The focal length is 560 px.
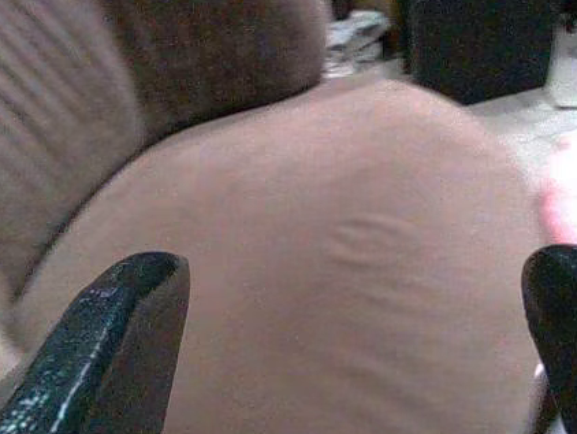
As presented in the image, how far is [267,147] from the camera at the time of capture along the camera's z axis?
0.673 metres

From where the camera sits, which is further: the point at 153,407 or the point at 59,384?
the point at 153,407

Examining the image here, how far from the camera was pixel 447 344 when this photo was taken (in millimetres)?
414

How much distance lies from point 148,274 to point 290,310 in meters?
0.365

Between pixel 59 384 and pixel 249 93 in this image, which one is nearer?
pixel 59 384

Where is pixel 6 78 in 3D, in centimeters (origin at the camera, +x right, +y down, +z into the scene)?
(-29.5, -14.4, 59.6)

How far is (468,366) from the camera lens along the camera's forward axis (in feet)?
1.327

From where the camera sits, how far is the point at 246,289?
1.555 feet

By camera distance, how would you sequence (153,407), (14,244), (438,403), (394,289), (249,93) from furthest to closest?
(249,93), (14,244), (394,289), (438,403), (153,407)

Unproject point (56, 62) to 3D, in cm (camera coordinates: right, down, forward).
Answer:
(-26.5, -17.7, 65.0)

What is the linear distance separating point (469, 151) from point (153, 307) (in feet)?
1.888

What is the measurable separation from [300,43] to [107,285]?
767 millimetres

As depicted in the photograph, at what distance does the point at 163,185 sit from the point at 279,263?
9.11 inches

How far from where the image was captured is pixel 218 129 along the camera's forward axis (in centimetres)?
77.2

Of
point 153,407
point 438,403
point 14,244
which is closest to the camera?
point 153,407

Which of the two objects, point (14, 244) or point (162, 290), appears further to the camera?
point (14, 244)

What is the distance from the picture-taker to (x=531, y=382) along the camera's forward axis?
1.359 ft

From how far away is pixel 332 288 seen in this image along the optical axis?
45.5 cm

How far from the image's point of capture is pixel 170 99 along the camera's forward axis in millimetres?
779

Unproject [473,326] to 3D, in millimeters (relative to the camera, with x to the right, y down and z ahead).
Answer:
(144, 85, 427)

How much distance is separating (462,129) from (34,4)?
51.3 centimetres

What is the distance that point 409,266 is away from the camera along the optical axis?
1.524ft

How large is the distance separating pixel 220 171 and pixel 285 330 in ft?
0.865
